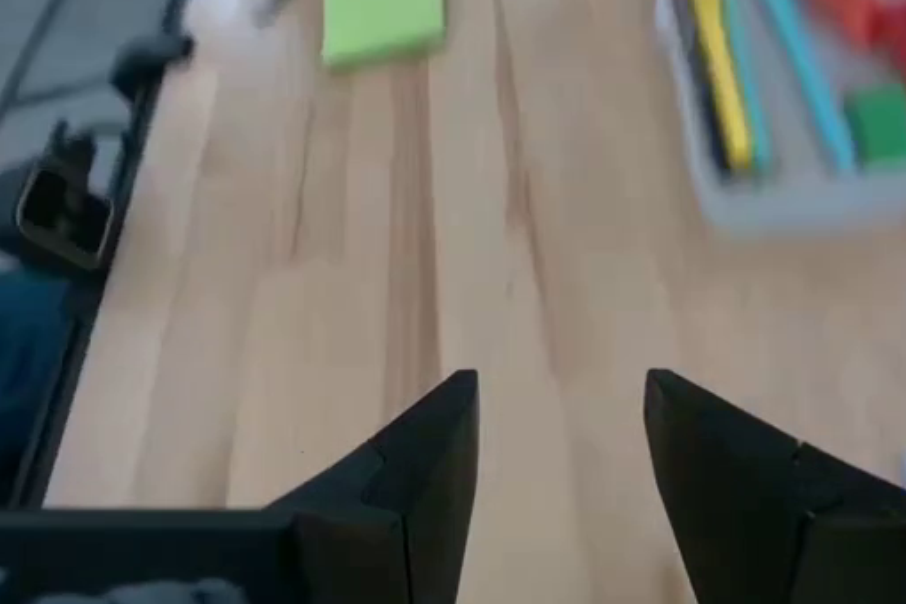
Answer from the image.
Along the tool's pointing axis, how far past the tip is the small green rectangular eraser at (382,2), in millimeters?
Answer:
290 mm
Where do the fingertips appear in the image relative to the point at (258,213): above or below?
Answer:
below
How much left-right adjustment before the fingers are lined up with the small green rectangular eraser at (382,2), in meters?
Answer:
left by 0.085 m
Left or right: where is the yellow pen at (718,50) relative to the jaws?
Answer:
right
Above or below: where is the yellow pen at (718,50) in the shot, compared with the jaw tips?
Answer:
above
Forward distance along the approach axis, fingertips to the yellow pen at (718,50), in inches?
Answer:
7.8 in
